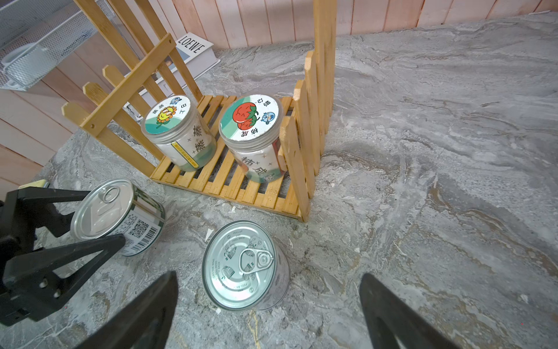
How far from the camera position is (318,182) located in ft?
0.96

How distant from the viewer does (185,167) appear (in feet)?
1.09

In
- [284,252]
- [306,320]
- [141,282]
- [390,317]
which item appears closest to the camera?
[390,317]

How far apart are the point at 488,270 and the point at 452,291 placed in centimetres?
4.1

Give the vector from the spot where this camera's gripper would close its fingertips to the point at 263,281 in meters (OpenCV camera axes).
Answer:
(-0.004, 0.040, 0.078)

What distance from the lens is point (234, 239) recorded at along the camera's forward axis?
7.83 inches

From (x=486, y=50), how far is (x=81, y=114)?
642mm

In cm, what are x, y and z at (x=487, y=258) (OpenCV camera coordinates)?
(22.9, 8.4, 20.3)

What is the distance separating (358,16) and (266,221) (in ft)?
1.57

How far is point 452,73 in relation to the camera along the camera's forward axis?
331 millimetres

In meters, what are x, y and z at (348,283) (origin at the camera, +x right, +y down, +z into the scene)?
(0.093, 0.119, 0.223)

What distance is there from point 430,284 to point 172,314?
0.25 metres

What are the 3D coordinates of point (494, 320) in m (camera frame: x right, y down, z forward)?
(0.210, 0.128, 0.181)

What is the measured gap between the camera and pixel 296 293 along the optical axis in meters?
0.23

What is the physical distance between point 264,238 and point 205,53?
51.1 centimetres

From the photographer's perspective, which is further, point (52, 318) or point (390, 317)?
point (52, 318)

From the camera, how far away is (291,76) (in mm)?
443

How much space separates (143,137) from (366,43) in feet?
1.61

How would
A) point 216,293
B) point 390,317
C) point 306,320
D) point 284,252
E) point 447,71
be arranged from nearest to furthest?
point 390,317
point 216,293
point 306,320
point 284,252
point 447,71

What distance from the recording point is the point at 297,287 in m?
0.23

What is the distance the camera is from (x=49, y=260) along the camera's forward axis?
172mm

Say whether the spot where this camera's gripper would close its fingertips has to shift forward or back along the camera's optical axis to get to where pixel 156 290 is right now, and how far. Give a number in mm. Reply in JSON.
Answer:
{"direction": "back", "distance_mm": 18}

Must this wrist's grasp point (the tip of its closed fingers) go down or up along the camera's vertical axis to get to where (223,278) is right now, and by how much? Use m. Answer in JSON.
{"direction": "down", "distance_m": 0.042}

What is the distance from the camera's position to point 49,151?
1.795ft

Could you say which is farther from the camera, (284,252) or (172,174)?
(172,174)

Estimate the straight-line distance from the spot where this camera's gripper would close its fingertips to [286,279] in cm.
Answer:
14.3

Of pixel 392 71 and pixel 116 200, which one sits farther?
pixel 392 71
